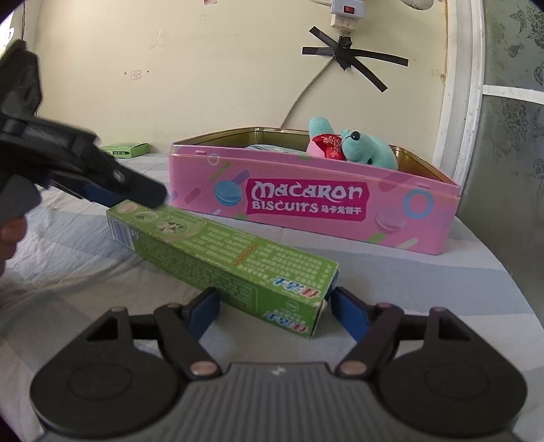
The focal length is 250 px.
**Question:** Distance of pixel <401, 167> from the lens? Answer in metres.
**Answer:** 0.430 m from the camera.

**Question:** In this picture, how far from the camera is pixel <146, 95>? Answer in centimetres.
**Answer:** Its depth is about 48.4 cm.

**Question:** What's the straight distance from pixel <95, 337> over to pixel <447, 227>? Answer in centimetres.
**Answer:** Looks like 26.3 cm.

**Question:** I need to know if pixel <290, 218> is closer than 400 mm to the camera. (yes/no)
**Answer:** Yes.

